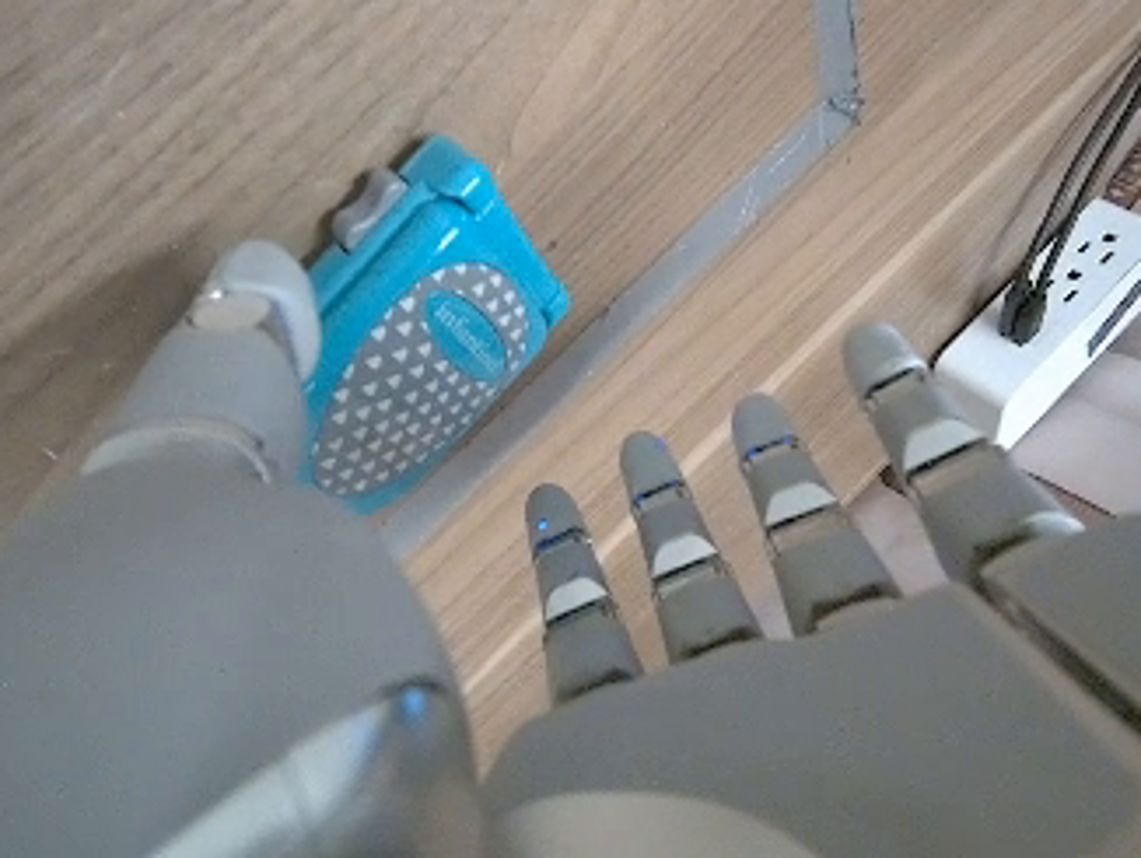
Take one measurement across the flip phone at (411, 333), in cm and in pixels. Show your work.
Actual size ≈ 5.1 cm
Edges: (321, 254), (492, 404)
Size in the image = sqrt((492 - 321)^2 + (404 - 254)^2) = 227 px
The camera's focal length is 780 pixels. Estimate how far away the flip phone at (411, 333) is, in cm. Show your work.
Depth = focal length * actual size / size in the image = 780 * 5.1 / 227 = 17.5 cm
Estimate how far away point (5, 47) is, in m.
0.13
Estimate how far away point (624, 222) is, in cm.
23.6
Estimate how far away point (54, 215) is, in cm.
14.4
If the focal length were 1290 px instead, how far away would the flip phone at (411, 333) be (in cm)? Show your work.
Depth = focal length * actual size / size in the image = 1290 * 5.1 / 227 = 29.0 cm
